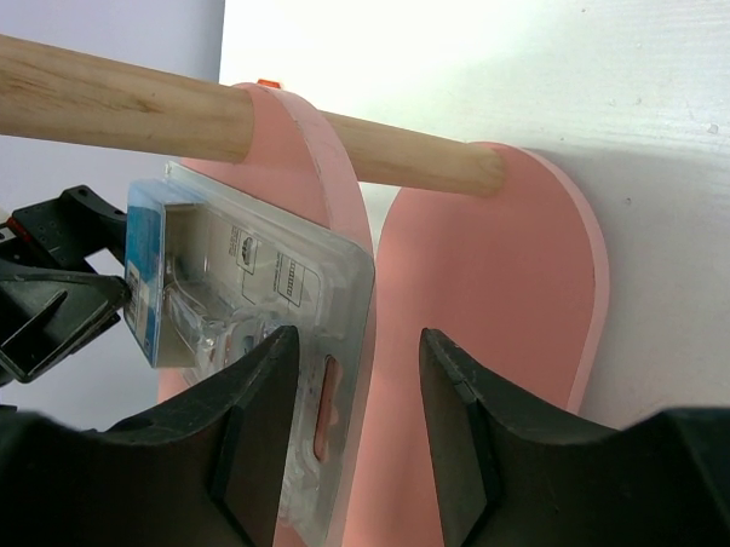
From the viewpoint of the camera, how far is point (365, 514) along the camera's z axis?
1.334 feet

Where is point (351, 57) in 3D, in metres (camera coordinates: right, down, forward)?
(-0.013, -0.204, 0.447)

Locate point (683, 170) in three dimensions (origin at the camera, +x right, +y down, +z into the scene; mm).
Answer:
(160, -52, 238)

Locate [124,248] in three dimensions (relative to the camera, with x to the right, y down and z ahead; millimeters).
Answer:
(-179, -18, 351)

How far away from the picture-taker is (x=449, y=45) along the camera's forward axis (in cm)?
35.3

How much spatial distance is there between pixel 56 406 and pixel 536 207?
791 millimetres

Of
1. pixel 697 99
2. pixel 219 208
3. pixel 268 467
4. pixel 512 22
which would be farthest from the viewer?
pixel 512 22

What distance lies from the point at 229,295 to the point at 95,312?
0.362 ft

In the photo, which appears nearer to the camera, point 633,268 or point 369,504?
point 633,268

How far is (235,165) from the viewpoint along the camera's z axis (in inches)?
7.93

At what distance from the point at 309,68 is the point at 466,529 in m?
0.504

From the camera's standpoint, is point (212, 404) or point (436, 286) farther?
point (436, 286)

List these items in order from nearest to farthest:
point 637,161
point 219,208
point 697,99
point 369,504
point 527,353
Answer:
point 219,208 → point 697,99 → point 637,161 → point 527,353 → point 369,504

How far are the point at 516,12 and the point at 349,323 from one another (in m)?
0.270

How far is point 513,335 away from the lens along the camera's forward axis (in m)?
0.288

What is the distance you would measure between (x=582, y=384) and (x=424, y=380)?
0.566 feet

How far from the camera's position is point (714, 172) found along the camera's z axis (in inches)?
8.96

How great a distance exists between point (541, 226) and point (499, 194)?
3.5 cm

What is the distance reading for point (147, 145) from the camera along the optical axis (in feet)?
0.560

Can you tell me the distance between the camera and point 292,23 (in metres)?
0.532

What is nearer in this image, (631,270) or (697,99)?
(697,99)

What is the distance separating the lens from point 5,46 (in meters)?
0.139

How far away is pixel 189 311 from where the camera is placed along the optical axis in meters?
0.217
